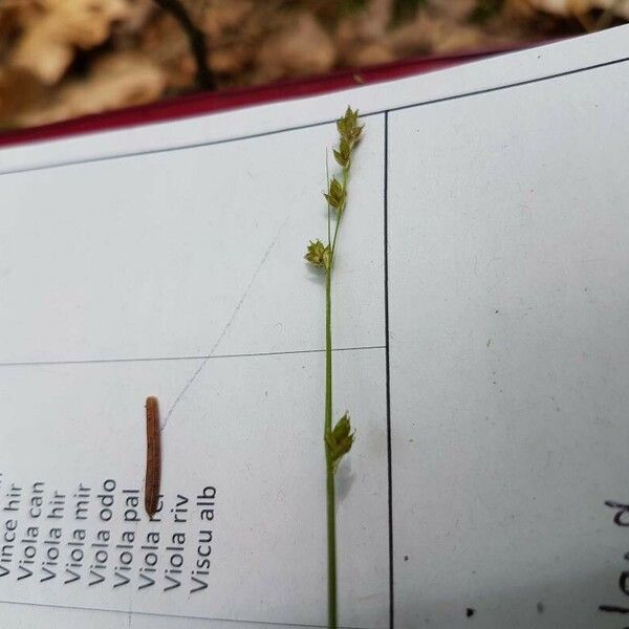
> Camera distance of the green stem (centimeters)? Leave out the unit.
14.8
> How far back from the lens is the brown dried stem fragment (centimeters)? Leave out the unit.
15.9
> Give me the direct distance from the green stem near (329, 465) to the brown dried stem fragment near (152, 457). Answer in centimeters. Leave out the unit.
3.1
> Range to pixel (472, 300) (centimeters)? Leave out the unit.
15.5
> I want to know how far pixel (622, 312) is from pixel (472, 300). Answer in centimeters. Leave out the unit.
2.3
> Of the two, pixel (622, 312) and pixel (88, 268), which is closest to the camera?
pixel (622, 312)
